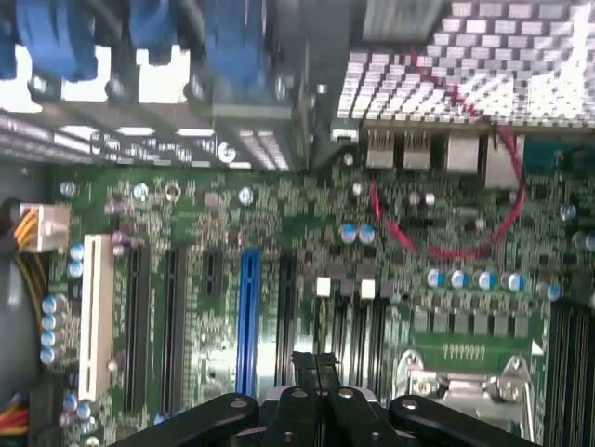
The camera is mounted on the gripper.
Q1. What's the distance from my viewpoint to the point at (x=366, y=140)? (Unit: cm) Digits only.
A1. 18.0

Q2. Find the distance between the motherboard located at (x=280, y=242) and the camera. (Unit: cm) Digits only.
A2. 19.9

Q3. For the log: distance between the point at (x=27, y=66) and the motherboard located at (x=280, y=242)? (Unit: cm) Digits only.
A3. 13.3

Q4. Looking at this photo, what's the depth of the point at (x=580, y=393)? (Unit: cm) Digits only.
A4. 19.0

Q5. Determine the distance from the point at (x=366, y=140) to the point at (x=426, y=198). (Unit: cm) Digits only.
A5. 4.2

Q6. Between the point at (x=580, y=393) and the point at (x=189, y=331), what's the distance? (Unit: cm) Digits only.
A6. 21.1

